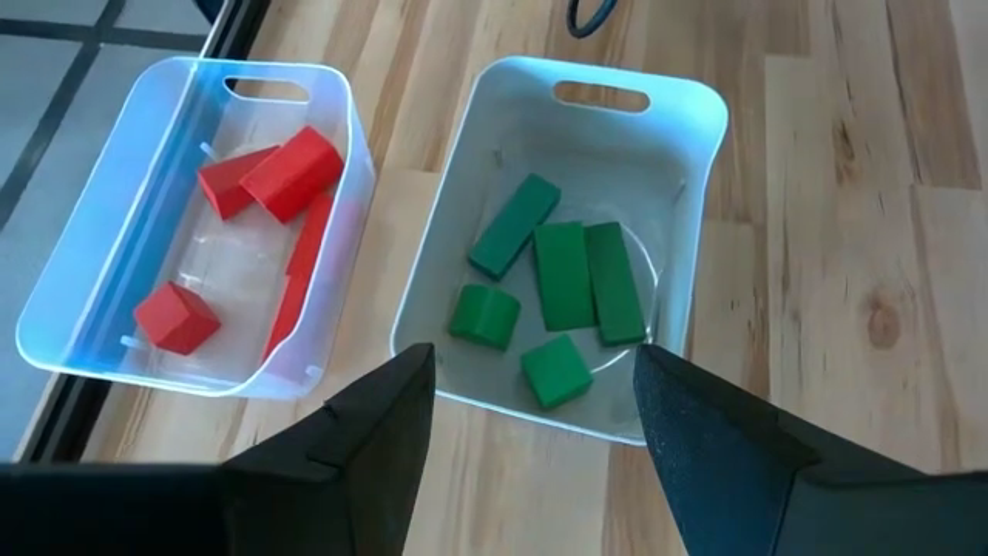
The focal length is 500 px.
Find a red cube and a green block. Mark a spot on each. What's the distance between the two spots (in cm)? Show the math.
Red cube: at (176, 317), depth ≈ 29.8 cm
Green block: at (533, 201), depth ≈ 32.6 cm
Offset in the image plane ≈ 22.8 cm
Depth offset = 32.6 - 29.8 = 2.8 cm
Straight-line distance = sqrt(offset in the image plane^2 + depth offset^2) = sqrt(22.8^2 + 2.8^2) = 23.0 cm
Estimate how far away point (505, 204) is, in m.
0.327
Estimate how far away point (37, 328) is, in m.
0.259
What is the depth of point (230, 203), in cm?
35.0
